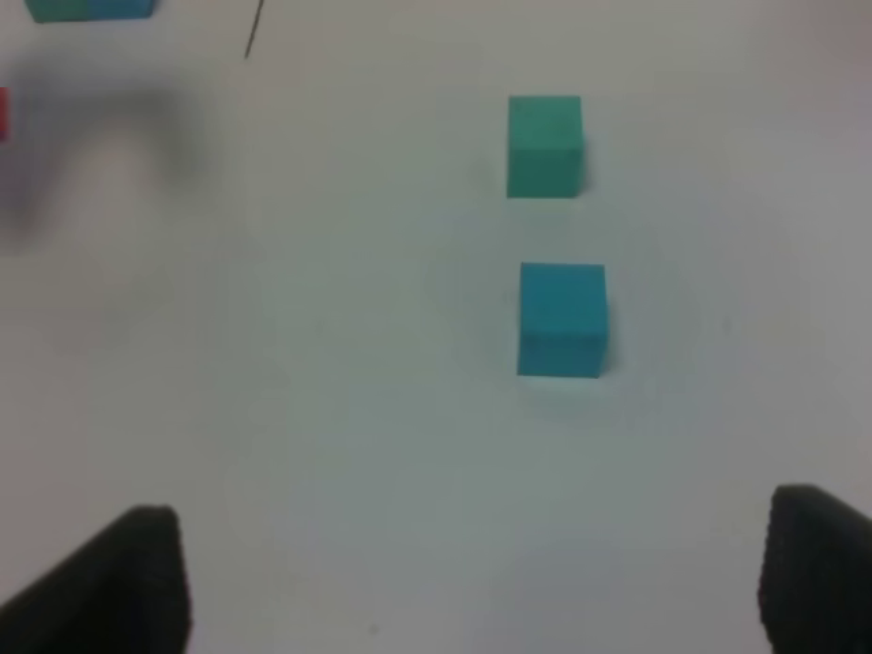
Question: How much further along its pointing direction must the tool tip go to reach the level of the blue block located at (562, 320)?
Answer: 248 mm

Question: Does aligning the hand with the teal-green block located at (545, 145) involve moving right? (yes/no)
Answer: Yes

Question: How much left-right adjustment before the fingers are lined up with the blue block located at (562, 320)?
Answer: 61 mm to the right

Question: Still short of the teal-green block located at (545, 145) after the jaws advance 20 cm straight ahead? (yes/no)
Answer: Yes

